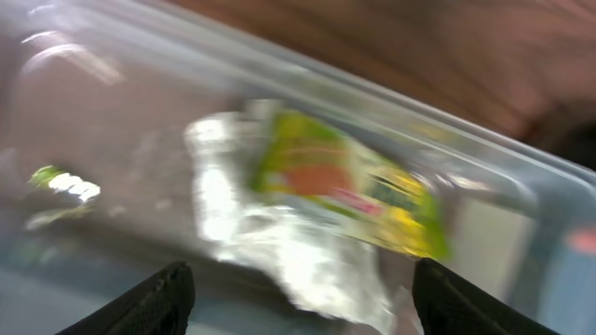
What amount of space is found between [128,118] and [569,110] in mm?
298

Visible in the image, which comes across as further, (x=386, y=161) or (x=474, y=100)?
(x=474, y=100)

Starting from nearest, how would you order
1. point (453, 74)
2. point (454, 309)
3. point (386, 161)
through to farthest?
point (454, 309) → point (386, 161) → point (453, 74)

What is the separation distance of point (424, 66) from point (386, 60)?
0.026 m

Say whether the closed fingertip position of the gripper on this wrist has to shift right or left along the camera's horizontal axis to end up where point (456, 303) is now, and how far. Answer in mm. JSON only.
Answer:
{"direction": "right", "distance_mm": 35}

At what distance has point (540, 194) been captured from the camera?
0.207 meters

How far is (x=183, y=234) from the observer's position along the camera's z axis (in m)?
0.201

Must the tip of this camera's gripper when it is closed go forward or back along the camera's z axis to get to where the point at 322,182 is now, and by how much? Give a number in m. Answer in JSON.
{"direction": "forward", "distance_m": 0.061}

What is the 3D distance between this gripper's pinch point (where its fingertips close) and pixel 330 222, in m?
0.068

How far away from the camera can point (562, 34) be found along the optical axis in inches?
8.07

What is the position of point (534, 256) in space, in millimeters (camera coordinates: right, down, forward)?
(164, 62, 210)

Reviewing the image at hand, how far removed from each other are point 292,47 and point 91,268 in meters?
0.199

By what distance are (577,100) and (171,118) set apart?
276 mm

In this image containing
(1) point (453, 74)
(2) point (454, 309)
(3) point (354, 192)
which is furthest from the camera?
(1) point (453, 74)

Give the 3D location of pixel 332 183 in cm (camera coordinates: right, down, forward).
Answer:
(1.7, 0.8, 15.8)

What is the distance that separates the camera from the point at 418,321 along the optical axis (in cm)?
21.0

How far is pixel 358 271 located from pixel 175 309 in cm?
10.8

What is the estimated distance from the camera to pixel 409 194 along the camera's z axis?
0.180m

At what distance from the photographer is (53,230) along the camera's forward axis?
0.198 m

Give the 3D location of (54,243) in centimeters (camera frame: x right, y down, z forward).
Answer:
(-16.3, 5.0, 19.8)

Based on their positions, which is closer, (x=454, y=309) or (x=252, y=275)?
(x=454, y=309)

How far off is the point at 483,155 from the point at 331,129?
4.60 inches

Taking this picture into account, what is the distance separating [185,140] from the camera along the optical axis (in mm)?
198

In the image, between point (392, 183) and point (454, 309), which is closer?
point (454, 309)

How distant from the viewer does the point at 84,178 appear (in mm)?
197

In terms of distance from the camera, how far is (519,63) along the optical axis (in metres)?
0.205

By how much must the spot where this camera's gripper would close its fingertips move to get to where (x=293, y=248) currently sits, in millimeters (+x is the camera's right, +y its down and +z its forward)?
(-3, 9, 67)
